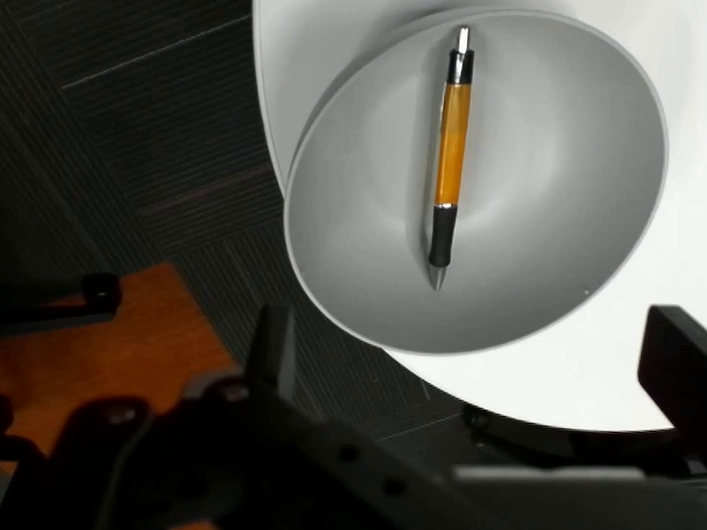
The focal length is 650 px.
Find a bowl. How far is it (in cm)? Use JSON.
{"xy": [568, 135], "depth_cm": 32.9}
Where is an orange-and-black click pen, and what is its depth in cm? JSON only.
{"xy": [458, 84], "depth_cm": 30.0}
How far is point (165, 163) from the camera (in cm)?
112.6
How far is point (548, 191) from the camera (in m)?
0.348
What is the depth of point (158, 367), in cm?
142.1
